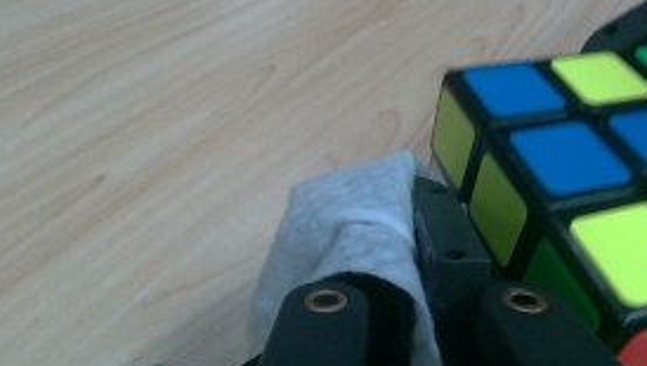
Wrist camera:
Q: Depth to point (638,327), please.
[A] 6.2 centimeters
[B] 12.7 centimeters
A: [A]
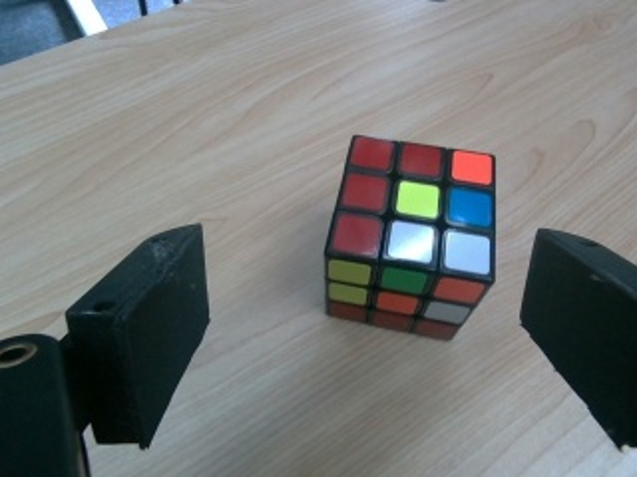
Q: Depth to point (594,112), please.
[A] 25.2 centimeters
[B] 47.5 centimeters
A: [A]
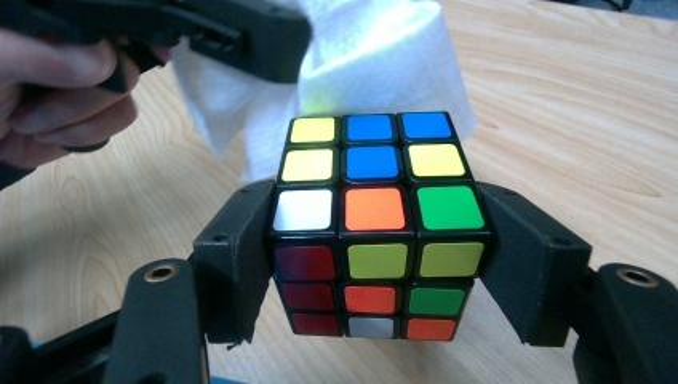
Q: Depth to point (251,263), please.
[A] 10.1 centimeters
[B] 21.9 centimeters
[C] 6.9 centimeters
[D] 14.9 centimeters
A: [C]
